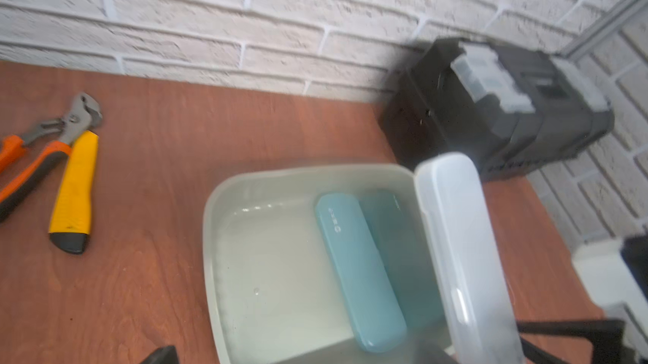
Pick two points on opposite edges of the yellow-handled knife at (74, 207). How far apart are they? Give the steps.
Actual size ≈ 15.5 cm
Edges: (65, 251), (90, 131)
Size in pixels = √((90 − 65)² + (251 − 131)²) = 123 px
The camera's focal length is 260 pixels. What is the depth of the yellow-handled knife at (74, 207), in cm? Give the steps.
Depth = focal length × actual size ÷ size in pixels = 260 × 15.5 ÷ 123 = 32.8 cm
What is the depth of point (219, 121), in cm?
42.5
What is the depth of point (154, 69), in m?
0.419
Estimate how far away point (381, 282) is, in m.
0.366
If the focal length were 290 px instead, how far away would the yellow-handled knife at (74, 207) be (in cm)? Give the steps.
Depth = focal length × actual size ÷ size in pixels = 290 × 15.5 ÷ 123 = 36.5 cm
